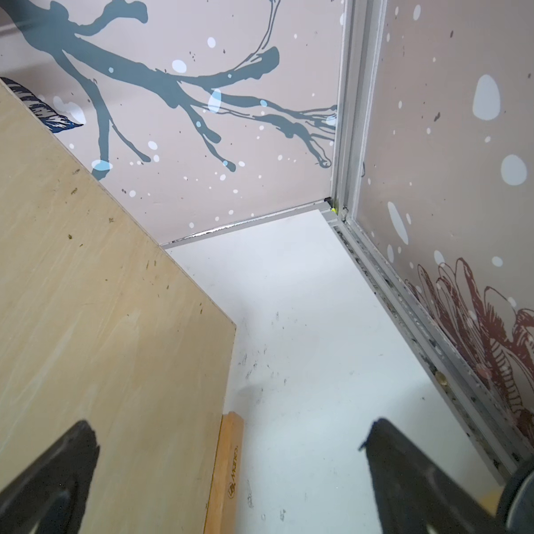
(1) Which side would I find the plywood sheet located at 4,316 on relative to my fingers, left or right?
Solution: left
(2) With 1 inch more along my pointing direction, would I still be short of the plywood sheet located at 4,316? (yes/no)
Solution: yes
